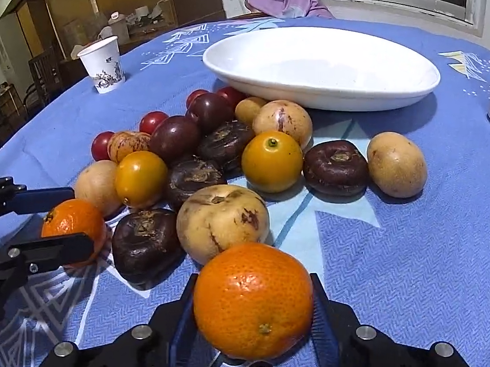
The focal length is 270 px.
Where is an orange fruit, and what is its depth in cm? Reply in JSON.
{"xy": [252, 300], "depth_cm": 8.6}
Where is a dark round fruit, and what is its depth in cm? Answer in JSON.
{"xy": [336, 169], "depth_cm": 15.5}
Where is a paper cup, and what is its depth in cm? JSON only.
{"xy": [99, 59], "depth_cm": 32.7}
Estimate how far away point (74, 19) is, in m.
1.222
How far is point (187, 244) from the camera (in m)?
0.124
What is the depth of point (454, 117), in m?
0.212
